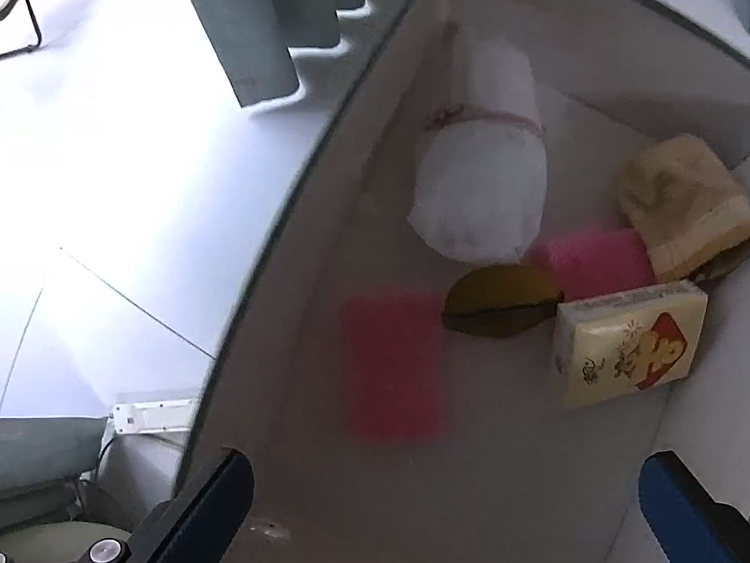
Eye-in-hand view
- To put the dark yellow disc at the image centre by sliding the object itself, should it move left or right? Answer in JSON.
- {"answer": "left"}
- If I poke the pink sponge on its right side, will it slide toward the centre of the photo? Answer in JSON.
- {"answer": "yes"}
- To tow the dark yellow disc toward the nearer side edge of the picture, do you pull it right? Answer in JSON.
- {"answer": "yes"}
- If the pink sponge were dragged vertically to the bottom of the photo, would the bottom-left quarter contain it? Answer in JSON.
- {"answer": "no"}
